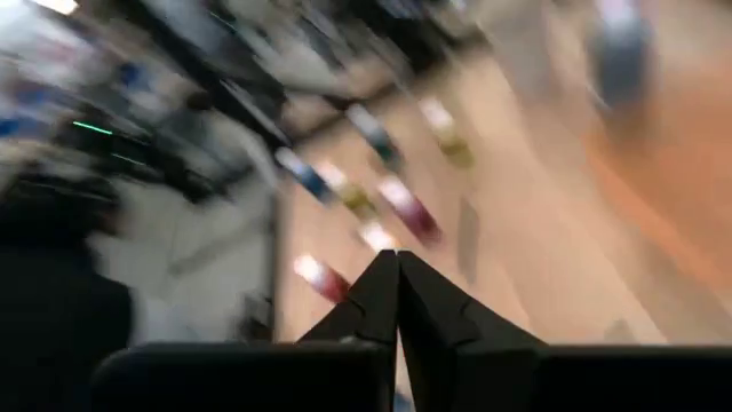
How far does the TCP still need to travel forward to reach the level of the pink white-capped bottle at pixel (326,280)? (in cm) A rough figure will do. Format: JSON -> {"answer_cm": 28}
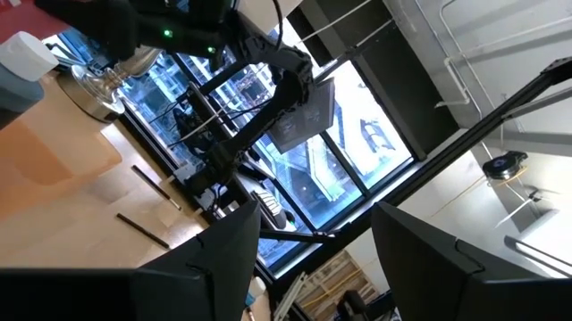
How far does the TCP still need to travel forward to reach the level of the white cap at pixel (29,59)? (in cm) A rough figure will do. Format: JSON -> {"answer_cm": 11}
